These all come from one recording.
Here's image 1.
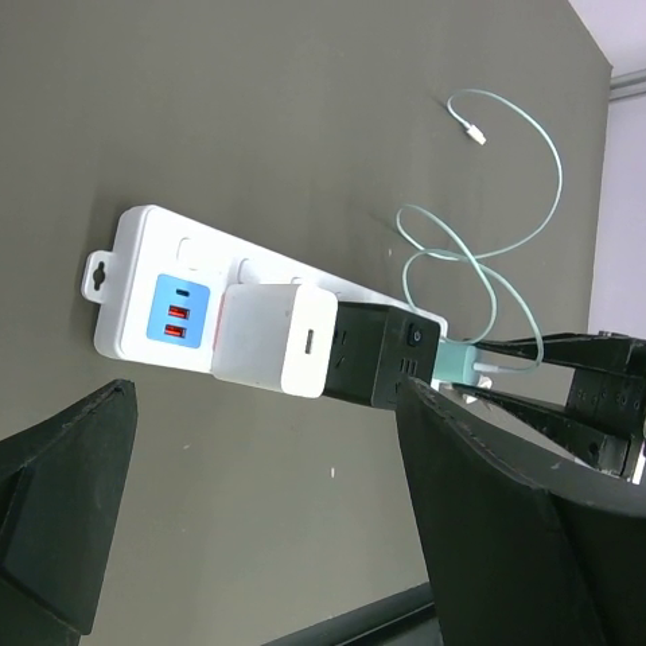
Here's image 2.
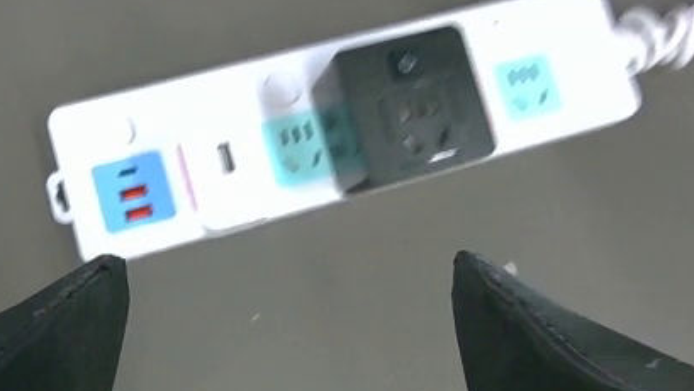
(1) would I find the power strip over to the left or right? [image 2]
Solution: left
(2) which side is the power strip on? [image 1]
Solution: left
